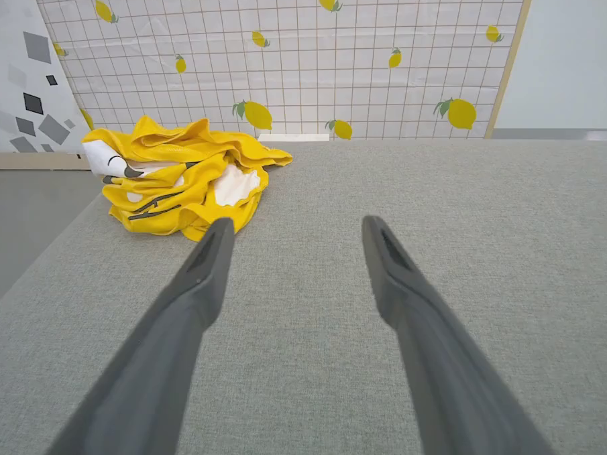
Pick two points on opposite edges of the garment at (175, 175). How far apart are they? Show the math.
Actual span ≈ 18.4 cm
Endpoints: (90, 163), (262, 189)
Span in pixels = √((262 - 90)² + (189 - 163)²) = 174 px
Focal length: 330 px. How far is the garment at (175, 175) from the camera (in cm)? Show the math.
Distance = focal length · actual span / span in pixels = 330 · 18.4 / 174 = 34.9 cm
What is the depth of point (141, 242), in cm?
32.4
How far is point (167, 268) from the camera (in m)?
0.29
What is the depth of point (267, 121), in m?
1.00
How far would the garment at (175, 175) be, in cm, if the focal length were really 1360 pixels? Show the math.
Distance = focal length · actual span / span in pixels = 1360 · 18.4 / 174 = 143.8 cm
